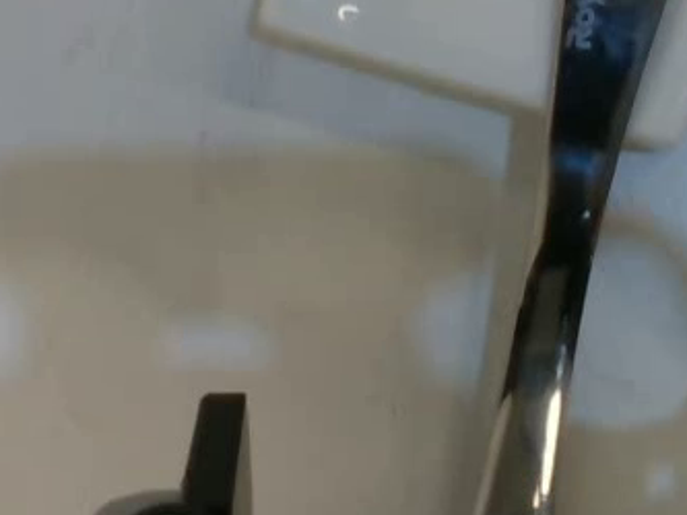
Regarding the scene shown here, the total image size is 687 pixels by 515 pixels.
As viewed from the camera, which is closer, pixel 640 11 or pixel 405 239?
pixel 640 11

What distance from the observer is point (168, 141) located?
228 millimetres

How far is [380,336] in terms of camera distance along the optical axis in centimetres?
22.8

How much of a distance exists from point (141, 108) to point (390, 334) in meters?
0.062

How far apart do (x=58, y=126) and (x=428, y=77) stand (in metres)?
0.070

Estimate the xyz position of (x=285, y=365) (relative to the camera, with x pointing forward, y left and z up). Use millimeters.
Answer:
(230, 11, -20)

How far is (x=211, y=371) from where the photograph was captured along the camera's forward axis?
0.231 metres

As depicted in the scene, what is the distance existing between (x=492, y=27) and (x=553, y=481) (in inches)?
3.14

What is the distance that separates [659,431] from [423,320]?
4.5 cm

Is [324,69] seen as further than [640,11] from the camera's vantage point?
Yes

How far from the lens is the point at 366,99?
8.81 inches

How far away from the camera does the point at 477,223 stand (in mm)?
224

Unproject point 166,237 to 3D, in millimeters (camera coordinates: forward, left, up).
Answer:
(230, 33, 4)

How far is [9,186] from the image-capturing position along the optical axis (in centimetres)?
23.1

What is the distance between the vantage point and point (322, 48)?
0.695 feet

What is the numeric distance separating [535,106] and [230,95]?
5.6 cm

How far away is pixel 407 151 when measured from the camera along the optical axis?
0.224m

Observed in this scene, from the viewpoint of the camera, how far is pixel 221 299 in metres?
0.230

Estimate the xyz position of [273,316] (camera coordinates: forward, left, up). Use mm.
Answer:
(229, 13, -11)
